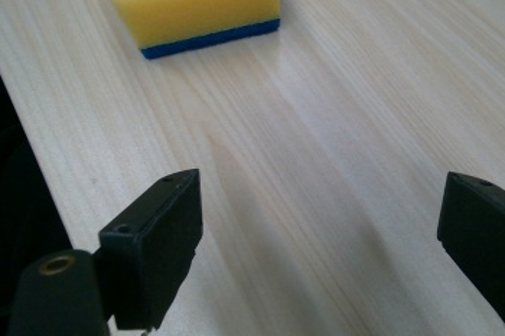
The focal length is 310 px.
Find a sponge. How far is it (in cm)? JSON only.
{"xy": [178, 20], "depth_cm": 13.8}
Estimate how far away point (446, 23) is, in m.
0.165
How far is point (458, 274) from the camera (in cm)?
12.3
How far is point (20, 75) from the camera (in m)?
0.148
